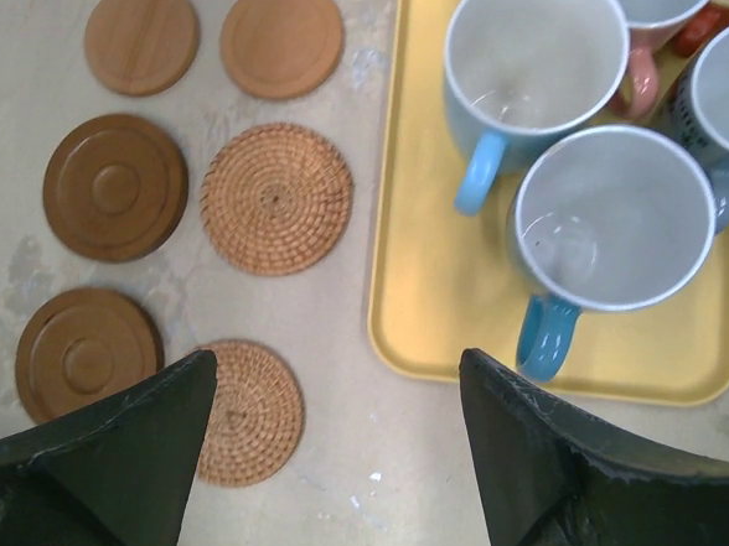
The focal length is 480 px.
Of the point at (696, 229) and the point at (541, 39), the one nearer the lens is the point at (696, 229).
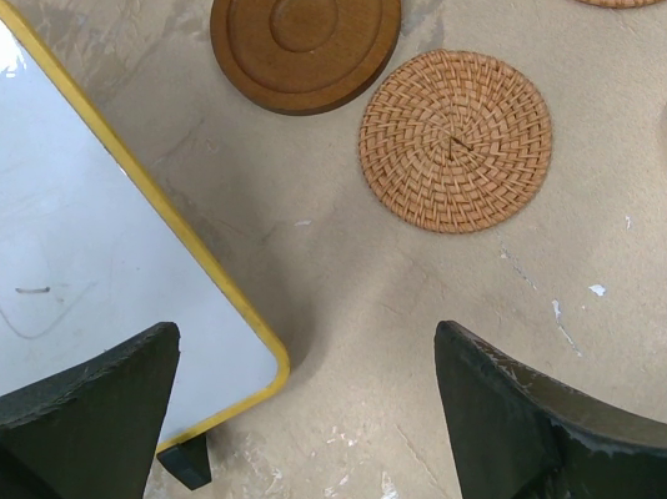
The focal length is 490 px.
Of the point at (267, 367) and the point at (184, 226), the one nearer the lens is the point at (184, 226).
